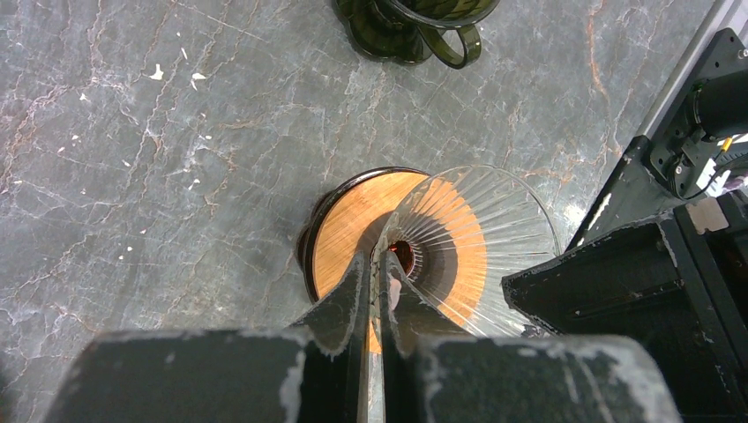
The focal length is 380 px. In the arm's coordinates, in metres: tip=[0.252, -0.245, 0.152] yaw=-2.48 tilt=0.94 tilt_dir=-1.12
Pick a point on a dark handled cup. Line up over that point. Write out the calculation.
Dark handled cup: at (391, 28)
Spot straight below the gripper: (322, 243)
Offset right in the image: about 0.051 m
Offset up in the image: about 0.167 m
Image right, in the arm's axes = (cos(yaw), sin(yaw)) = (cos(-2.48), sin(-2.48)) = (-0.789, -0.614)
Image up, in the arm's axes = (-sin(yaw), cos(yaw)) = (0.614, -0.789)
Move = offset right * image right + offset up * image up = 0.051 * (-0.789, -0.614) + 0.167 * (0.614, -0.789) = (0.062, -0.163) m
New position = tip + move = (0.252, -0.245) + (0.062, -0.163) = (0.314, -0.408) m
Length of the move = sqrt(0.062^2 + (-0.163)^2) = 0.174 m
Lined up already (within 0.02 m)? 0.174 >= 0.02, so no
